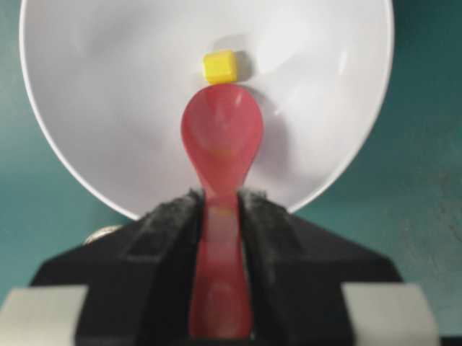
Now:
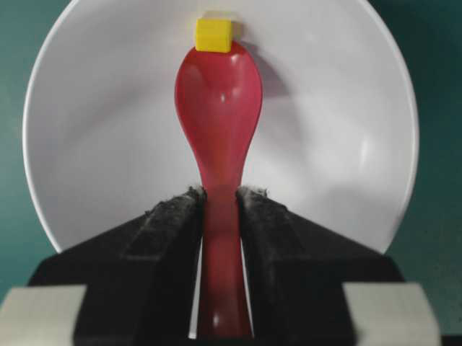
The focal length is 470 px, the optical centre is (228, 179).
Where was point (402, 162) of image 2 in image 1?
[378, 65]
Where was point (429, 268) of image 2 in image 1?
[411, 174]
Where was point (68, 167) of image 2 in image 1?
[65, 82]
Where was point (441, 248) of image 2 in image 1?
[422, 155]
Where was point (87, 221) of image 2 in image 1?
[87, 133]
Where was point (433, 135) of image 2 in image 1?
[418, 45]
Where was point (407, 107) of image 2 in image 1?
[383, 10]
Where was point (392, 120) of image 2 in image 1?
[370, 25]
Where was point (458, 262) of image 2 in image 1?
[437, 168]
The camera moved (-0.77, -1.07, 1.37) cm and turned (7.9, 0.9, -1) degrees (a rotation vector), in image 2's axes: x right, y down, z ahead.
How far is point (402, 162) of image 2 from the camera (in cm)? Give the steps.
Match in image 1: (378, 65)
Lens distortion: small
Corrected for the turn = (378, 65) rotated by (-7.9, -0.9, 1) degrees = (368, 135)
Disparity in x = 368 - 402 = -34 px
Pixels from centre = 368 - 228 = 140 px
Depth = (focal length · move right - pixels from centre · move ahead) / disparity = (470 · (-0.77) - 140 · 1.37) / (-34) = (-361.9 - 191.8) / (-34) = -553.7 / (-34) = 16.3 cm
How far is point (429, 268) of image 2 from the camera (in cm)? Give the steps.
Match in image 1: (411, 174)
Lens distortion: small
Corrected for the turn = (411, 174) rotated by (-7.9, -0.9, 1) degrees = (404, 242)
Disparity in y = 242 - 268 = -26 px
Pixels from centre = 242 - 179 = 63 px
Depth = (focal length · move down - pixels from centre · move ahead) / disparity = (470 · (-1.07) - 63 · 1.37) / (-26) = (-502.9 - 86.31) / (-26) = -589.21 / (-26) = 22.7 cm
